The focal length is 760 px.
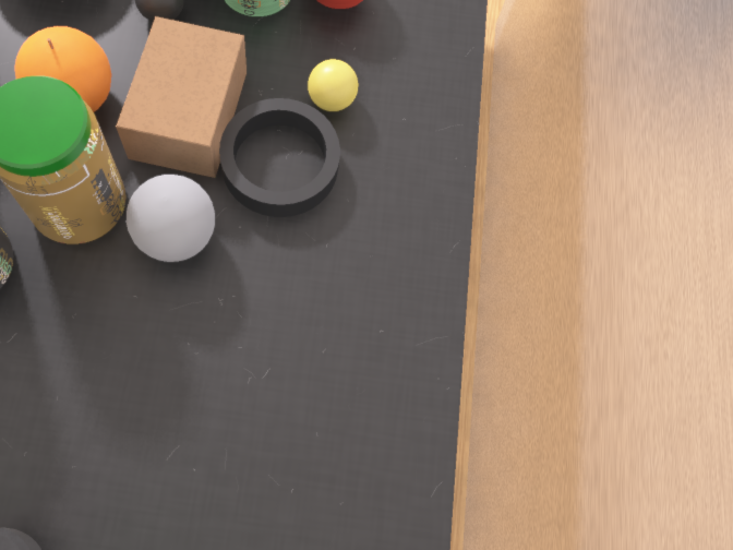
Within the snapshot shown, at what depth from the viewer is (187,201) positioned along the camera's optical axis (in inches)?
21.85

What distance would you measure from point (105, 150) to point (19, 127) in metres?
0.06

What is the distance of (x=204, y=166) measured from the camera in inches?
24.29

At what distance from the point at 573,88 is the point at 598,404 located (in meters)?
0.43

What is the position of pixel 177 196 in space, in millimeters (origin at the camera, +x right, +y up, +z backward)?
(-138, 57, -553)

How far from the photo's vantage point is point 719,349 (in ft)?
1.78

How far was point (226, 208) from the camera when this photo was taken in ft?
2.05

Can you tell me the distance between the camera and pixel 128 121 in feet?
1.92

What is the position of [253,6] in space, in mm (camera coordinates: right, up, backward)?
(-100, 238, -674)

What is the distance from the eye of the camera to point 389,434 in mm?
575

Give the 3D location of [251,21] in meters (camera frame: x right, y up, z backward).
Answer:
(-0.105, 0.231, -0.692)

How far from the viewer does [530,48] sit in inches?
48.69

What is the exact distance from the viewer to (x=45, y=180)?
50.0 cm

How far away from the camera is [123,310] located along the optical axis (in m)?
0.59

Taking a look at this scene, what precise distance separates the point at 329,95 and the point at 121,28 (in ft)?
0.68
